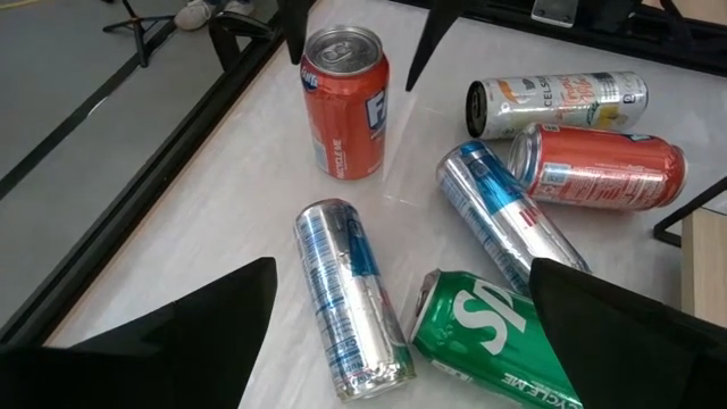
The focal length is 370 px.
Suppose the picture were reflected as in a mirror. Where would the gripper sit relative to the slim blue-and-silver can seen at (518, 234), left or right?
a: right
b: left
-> a: right
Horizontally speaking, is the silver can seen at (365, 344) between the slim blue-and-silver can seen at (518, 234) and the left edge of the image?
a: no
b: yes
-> b: yes
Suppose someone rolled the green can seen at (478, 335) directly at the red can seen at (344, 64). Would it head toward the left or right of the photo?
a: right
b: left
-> b: left
